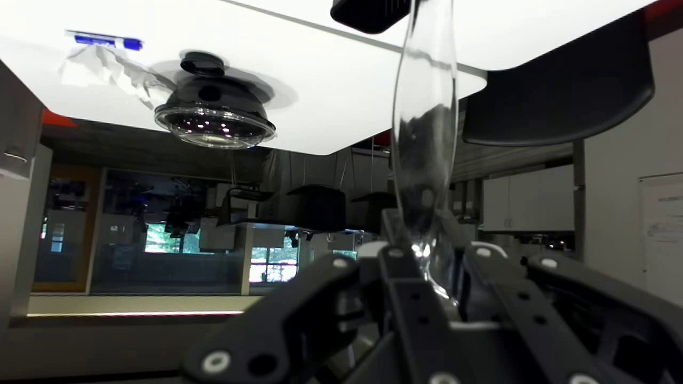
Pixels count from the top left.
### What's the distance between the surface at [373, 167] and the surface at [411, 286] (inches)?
141.0

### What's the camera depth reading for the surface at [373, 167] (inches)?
144.3

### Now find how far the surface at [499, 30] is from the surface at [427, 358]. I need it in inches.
24.1

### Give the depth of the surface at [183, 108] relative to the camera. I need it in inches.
29.3

